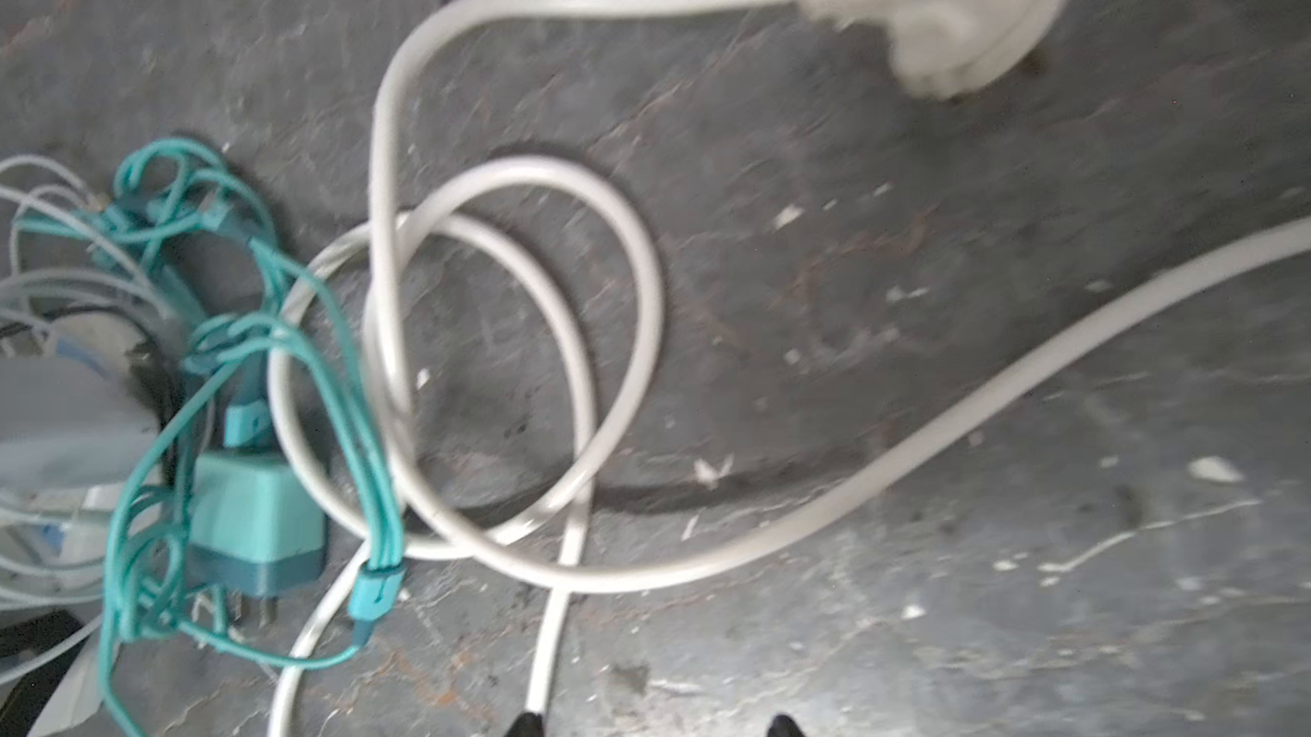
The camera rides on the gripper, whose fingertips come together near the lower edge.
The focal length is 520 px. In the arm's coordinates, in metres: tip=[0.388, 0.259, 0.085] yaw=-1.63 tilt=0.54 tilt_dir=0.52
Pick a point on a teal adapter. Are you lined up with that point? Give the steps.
Teal adapter: at (258, 521)
Spot straight below the gripper: (722, 602)
Offset right in the picture: about -0.166 m
Offset up in the picture: about 0.019 m
Picture right, in the arm's axes = (cos(yaw), sin(yaw)) = (cos(-1.63), sin(-1.63)) = (-0.059, -0.998)
Picture up, in the arm's axes = (-sin(yaw), cos(yaw)) = (0.998, -0.059)
Move = offset right * picture right + offset up * picture up = -0.166 * (-0.059, -0.998) + 0.019 * (0.998, -0.059) = (0.029, 0.165) m
New position = tip + move = (0.388, 0.259) + (0.029, 0.165) = (0.417, 0.424) m
Distance to move = sqrt(0.029^2 + 0.165^2) = 0.168 m
Lined up (within 0.02 m)? 0.168 >= 0.02, so no
